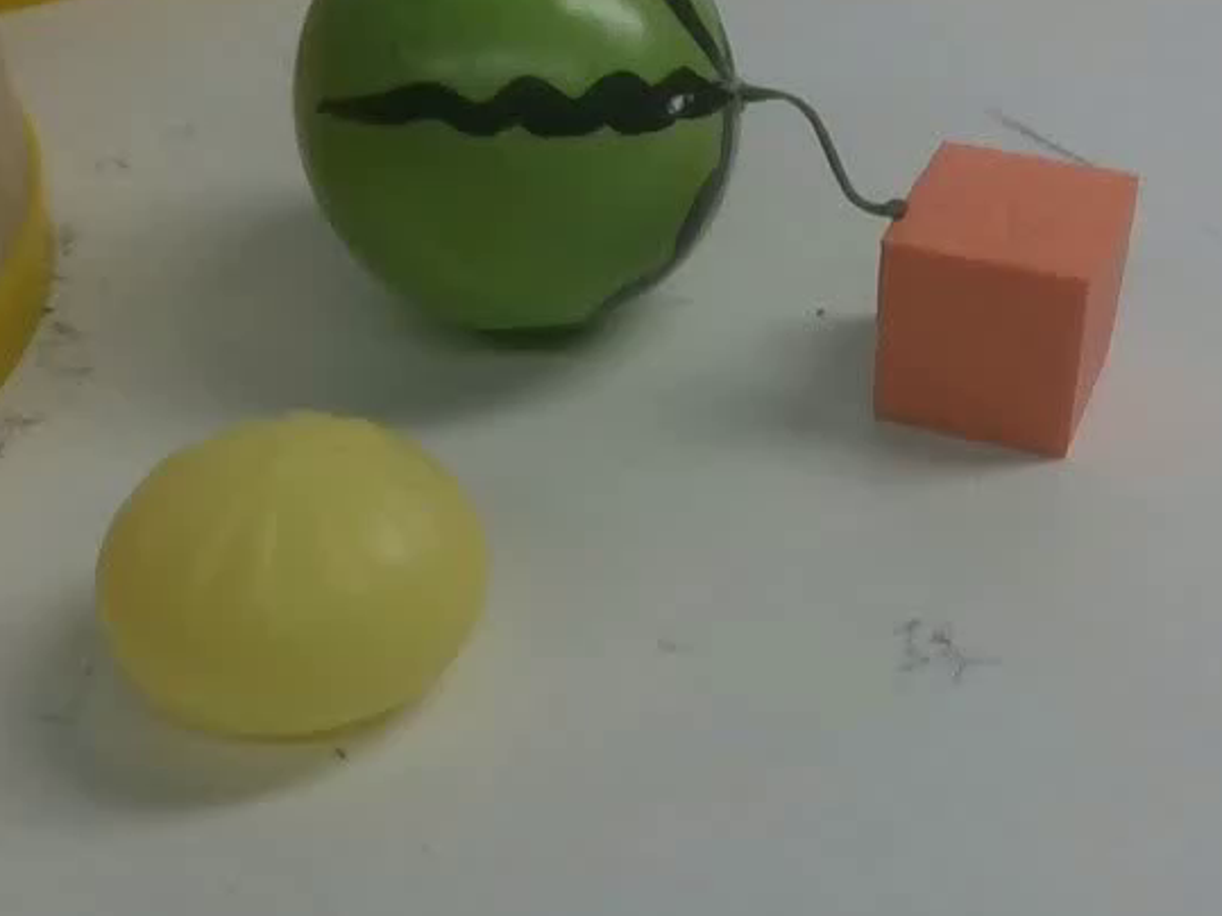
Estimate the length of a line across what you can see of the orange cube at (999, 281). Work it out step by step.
Actual size ≈ 5.0 cm
Edges: (972, 441), (1021, 152)
Apparent size = √((1021 − 972)² + (441 − 152)²) = 293 px
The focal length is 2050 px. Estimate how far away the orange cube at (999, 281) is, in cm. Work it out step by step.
Depth = focal length × actual size ÷ apparent size = 2050 × 5.0 ÷ 293 = 35.0 cm
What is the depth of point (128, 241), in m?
0.410
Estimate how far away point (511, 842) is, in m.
0.294
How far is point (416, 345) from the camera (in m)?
0.382
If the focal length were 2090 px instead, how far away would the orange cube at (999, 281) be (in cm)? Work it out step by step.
Depth = focal length × actual size ÷ apparent size = 2090 × 5.0 ÷ 293 = 35.7 cm
